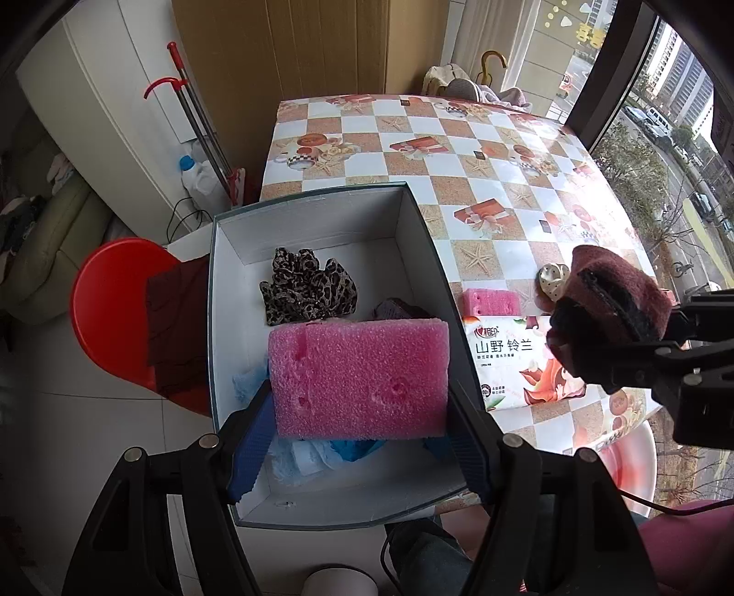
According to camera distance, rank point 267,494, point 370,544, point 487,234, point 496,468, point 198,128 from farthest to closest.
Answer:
point 370,544 > point 198,128 > point 487,234 > point 267,494 > point 496,468

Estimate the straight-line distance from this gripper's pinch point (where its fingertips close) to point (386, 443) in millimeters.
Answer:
165

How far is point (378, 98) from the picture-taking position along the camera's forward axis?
47.5 centimetres

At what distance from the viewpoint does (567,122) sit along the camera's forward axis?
20.23 inches

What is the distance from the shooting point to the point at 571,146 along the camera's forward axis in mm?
472

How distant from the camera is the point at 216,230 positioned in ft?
0.822

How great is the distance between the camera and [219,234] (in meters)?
0.256

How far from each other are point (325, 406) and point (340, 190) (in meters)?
0.225

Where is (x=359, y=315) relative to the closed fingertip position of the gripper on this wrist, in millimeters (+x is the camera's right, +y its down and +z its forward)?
(-1, -33, 184)

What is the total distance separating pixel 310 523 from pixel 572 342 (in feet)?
0.664

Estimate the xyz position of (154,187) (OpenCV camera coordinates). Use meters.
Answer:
(-0.716, -0.437, 0.717)

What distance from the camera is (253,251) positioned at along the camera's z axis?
317 millimetres

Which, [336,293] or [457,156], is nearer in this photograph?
[336,293]

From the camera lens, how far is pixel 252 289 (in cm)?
32.6

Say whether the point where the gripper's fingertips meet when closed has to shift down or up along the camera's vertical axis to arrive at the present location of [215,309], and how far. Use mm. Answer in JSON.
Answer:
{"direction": "up", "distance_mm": 38}

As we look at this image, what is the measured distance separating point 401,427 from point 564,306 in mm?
94

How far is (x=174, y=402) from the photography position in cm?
52.3

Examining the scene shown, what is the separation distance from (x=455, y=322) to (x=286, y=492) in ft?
0.767

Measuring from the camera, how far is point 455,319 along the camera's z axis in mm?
218

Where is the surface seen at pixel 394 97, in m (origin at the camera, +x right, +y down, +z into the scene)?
(0.074, -0.467, 0.478)

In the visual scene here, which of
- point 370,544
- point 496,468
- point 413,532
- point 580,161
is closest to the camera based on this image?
point 496,468

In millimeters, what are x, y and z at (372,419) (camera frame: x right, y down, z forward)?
(5, 41, 102)

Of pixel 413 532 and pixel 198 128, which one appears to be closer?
pixel 413 532

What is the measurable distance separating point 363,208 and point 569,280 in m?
0.230

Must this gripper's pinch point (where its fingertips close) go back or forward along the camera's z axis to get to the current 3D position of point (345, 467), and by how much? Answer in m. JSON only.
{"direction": "forward", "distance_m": 0.122}

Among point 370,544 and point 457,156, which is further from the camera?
point 370,544

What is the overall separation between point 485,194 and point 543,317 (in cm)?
23.8
